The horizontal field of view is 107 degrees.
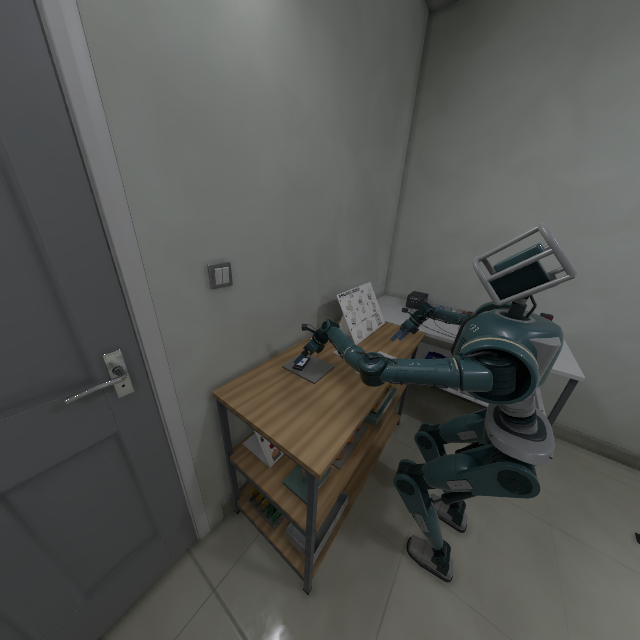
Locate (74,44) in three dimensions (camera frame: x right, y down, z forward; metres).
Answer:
(-0.476, -0.534, 0.452)

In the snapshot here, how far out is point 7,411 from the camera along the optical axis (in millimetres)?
527

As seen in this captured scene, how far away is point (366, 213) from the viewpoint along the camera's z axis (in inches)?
61.50

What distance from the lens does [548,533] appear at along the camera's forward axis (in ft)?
3.97

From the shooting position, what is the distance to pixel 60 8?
16.89 inches

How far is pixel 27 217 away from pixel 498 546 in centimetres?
209.9

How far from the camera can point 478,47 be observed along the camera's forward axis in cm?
142.6

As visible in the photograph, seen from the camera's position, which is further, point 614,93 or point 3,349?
point 614,93

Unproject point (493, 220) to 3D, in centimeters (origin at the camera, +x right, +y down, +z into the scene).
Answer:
(120.9, -69.3, 162.3)

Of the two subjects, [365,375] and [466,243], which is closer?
[365,375]

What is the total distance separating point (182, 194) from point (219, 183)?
0.423ft

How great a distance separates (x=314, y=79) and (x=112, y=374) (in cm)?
127.6

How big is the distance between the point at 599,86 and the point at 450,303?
53.30 inches

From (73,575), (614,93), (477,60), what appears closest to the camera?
(73,575)

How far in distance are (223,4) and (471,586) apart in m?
2.25

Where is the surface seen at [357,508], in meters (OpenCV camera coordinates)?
(0.205, 1.032, 1.275)

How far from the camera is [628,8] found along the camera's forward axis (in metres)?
1.11

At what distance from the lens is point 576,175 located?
1348mm

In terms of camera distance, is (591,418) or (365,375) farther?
(591,418)

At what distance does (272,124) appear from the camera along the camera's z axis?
0.83 metres

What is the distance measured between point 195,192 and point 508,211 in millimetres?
1886

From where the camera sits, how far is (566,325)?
156.2 cm

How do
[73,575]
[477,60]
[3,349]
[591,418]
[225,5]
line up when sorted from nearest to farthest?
[3,349] < [225,5] < [73,575] < [477,60] < [591,418]
